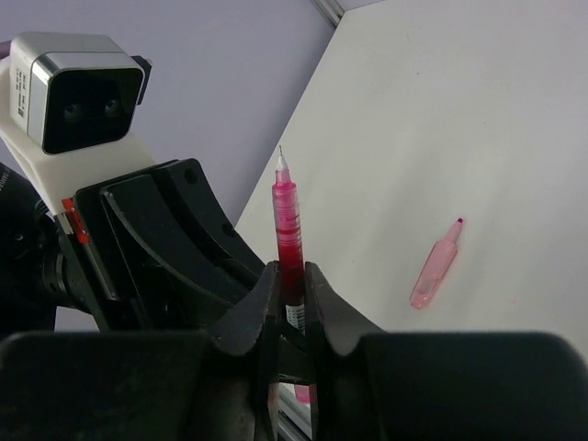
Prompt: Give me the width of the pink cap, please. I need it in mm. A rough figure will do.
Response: ~26 millimeters

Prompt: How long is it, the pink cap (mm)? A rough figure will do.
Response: ~118 millimeters

